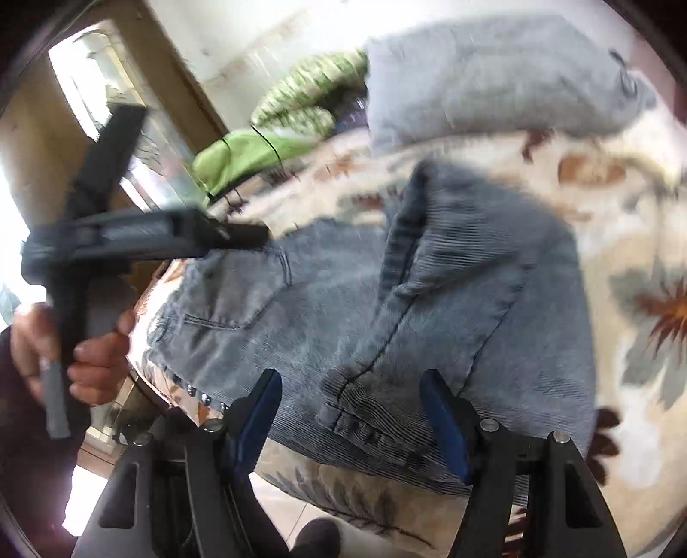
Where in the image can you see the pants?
(451, 266)

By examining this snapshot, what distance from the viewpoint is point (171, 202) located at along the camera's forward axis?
0.887 m

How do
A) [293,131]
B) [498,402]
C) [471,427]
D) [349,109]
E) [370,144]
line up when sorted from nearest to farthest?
[471,427] < [498,402] < [370,144] < [293,131] < [349,109]

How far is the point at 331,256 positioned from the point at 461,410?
21.1 cm

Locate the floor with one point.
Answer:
(292,515)

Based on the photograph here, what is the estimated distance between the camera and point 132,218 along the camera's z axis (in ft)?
0.272

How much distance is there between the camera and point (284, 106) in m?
0.559

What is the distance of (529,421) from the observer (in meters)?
0.110

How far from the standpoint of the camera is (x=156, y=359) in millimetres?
300

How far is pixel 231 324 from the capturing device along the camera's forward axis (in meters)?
0.246

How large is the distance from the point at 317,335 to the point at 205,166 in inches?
27.80

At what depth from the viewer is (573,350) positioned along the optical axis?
115mm

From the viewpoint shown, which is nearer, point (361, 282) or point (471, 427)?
point (471, 427)

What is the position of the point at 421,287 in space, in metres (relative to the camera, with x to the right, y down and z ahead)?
(0.050, -0.011, 0.176)

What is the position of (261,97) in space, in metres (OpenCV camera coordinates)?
(-0.400, -0.947, 0.897)

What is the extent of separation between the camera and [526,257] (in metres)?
0.158

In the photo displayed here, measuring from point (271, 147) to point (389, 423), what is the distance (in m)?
0.681

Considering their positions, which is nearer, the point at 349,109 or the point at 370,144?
the point at 370,144

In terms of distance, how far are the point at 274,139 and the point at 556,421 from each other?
0.740 metres
